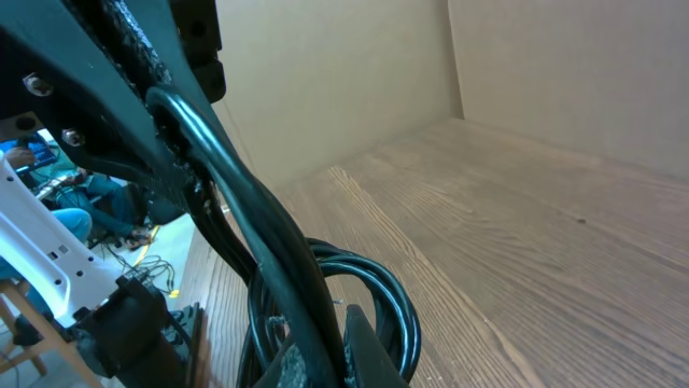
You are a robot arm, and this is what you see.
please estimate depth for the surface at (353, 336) About 0.072 m.
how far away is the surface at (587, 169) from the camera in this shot About 0.595 m.
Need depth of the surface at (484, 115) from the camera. I'd estimate 0.896 m.
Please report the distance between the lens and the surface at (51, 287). 0.350 m, roughly.
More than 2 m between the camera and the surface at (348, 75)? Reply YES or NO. NO.
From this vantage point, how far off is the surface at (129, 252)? Roughly 3.026 m from the viewpoint.
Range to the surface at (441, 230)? I'd estimate 0.575 m.
